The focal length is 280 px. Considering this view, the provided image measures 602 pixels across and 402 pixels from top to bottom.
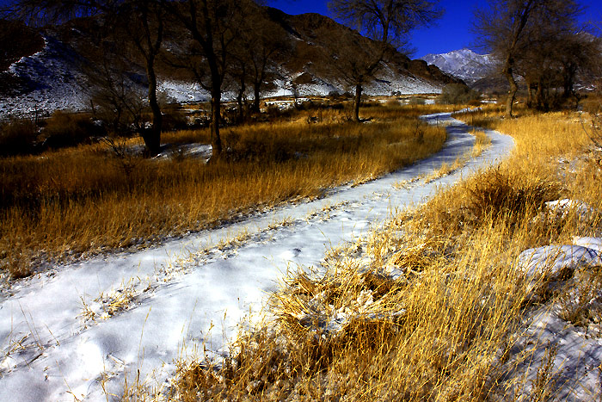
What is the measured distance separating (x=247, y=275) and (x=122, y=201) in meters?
2.95

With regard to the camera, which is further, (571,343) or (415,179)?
(415,179)

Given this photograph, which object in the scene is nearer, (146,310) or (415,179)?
(146,310)

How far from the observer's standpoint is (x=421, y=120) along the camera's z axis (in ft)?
57.4

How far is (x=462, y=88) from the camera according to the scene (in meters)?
37.2

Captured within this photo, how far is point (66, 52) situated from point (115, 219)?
6017 centimetres

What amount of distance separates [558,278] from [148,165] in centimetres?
852

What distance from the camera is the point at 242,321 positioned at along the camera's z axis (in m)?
1.92

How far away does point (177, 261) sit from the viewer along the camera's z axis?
2.90 meters

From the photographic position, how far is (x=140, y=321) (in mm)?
2037

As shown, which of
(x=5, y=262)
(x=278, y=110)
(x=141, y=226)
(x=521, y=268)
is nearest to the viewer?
(x=521, y=268)

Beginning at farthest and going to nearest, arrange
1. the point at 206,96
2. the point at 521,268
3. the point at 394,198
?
the point at 206,96 > the point at 394,198 > the point at 521,268

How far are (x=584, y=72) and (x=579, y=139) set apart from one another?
703 inches

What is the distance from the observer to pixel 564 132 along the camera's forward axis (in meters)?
8.66

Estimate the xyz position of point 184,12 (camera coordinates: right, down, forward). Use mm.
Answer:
(-3003, -4853, 7277)

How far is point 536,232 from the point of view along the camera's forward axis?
279cm

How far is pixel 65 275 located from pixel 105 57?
1471cm

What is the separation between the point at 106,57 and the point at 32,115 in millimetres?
14896

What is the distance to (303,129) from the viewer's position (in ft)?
44.2

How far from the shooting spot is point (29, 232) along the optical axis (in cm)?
340

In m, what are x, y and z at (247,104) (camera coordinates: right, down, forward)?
(-4.50, -8.07, 23.66)

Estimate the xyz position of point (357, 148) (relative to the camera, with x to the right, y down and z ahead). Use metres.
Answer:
(1.81, -1.68, 9.07)

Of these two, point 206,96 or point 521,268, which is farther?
point 206,96
